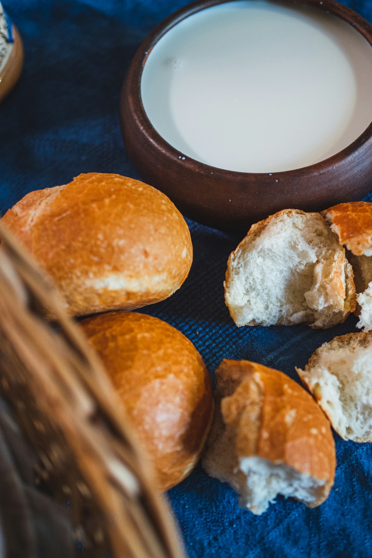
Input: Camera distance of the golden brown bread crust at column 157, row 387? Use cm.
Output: It's 33.3 cm away.
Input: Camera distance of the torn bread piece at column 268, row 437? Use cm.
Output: It's 32.0 cm away.
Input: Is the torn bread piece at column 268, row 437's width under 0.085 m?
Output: Yes
